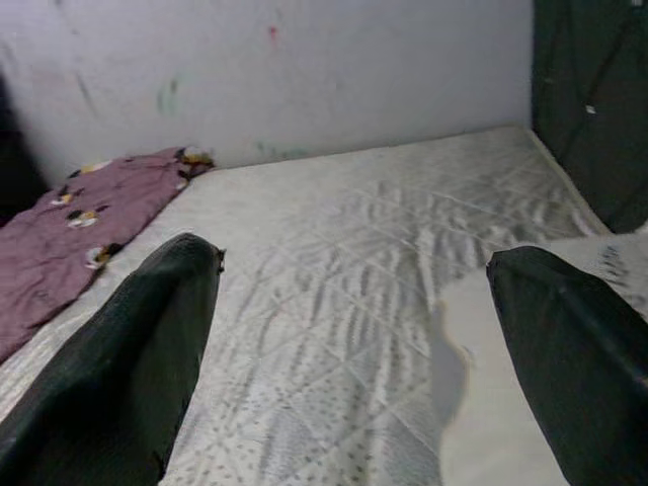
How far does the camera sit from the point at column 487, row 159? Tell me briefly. It's roughly 41.4 inches from the lens.
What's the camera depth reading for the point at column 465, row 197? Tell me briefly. Roughly 36.4 inches.
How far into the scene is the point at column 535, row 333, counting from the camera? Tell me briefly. Approximately 3.3 inches.
